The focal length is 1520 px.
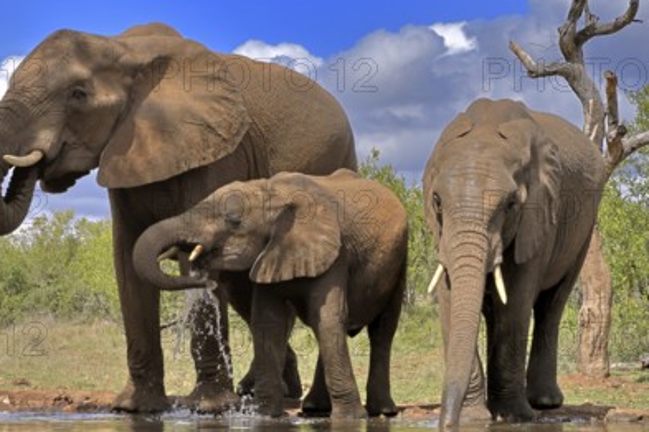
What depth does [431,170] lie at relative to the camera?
1243 cm

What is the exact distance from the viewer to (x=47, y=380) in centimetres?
2131

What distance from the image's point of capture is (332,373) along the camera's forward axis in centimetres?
1238

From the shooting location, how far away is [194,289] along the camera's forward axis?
12.8 metres

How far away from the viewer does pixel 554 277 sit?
14.3m

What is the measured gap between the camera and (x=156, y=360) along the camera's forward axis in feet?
43.6

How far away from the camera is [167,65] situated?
525 inches

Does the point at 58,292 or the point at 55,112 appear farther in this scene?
the point at 58,292

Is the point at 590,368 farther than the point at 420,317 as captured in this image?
No

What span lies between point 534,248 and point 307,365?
14110 mm

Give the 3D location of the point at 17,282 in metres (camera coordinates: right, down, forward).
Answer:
(-10.62, 2.31, 52.29)

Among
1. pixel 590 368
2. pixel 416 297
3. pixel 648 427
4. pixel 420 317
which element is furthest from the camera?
pixel 416 297

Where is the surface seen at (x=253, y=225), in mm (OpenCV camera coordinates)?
(-583, 75, 12435)

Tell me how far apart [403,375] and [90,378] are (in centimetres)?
469

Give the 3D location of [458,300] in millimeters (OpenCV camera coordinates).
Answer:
(990, 630, 11214)

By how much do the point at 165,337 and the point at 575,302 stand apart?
29.6 ft

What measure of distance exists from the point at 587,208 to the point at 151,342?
4.55 metres

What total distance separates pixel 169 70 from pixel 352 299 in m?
2.58

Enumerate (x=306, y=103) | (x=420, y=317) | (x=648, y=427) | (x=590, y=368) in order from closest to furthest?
(x=648, y=427) → (x=306, y=103) → (x=590, y=368) → (x=420, y=317)

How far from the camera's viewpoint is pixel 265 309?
12.8 meters

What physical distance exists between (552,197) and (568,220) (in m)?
1.46

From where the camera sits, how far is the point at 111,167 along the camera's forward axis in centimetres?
1246

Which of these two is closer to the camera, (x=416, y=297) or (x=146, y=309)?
(x=146, y=309)
